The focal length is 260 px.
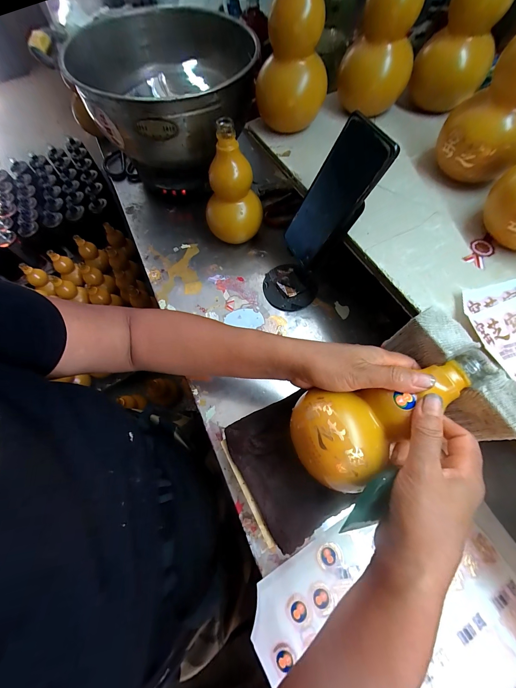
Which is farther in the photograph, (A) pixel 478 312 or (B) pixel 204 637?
(B) pixel 204 637

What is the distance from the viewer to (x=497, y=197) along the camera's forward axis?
294mm

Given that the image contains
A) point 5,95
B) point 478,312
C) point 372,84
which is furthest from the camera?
point 5,95

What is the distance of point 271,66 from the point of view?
0.360 metres

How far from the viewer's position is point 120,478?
0.693 feet

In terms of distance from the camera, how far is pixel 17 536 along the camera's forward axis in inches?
5.70

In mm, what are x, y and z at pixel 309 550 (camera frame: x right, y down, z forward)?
(58, 238, 296)

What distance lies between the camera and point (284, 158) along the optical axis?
39.2 centimetres

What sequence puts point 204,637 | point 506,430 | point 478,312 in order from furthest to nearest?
point 204,637 → point 478,312 → point 506,430

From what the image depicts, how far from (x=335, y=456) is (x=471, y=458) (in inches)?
4.27

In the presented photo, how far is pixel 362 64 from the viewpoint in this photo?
15.03 inches

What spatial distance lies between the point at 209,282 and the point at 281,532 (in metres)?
0.370

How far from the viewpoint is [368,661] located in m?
0.160

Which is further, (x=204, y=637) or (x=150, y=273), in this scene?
(x=150, y=273)

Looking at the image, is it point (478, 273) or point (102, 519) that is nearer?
point (102, 519)

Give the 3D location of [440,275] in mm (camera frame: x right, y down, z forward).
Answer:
(206, -77, 301)

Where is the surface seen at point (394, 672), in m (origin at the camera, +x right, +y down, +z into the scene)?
(0.080, 0.194, 0.153)

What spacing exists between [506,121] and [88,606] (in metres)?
0.584

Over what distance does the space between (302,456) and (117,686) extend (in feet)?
0.644

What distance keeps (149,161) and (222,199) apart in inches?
6.19

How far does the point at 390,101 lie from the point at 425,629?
609mm

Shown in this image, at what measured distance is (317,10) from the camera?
322 millimetres

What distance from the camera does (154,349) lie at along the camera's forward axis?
0.293 metres
